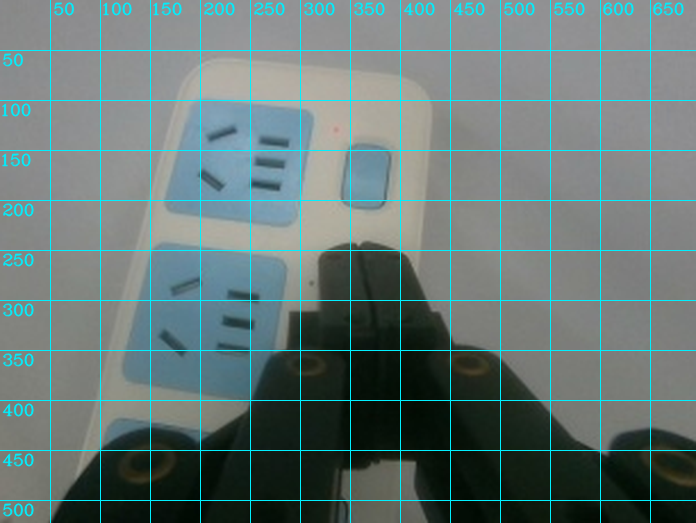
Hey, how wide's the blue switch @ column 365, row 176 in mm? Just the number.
12
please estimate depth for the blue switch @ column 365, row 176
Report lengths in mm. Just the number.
128
